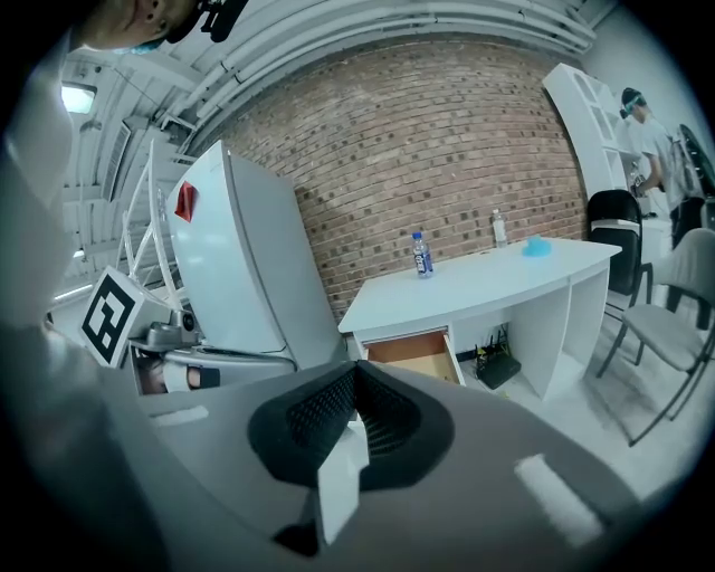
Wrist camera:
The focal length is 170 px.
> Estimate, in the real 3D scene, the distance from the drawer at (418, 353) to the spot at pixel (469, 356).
78.3 cm.
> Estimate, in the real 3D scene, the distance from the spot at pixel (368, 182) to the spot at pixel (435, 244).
54.1 cm.
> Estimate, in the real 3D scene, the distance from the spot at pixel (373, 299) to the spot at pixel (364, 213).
56.3 cm.
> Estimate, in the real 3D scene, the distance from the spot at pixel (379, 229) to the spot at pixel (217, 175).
83.5 cm.
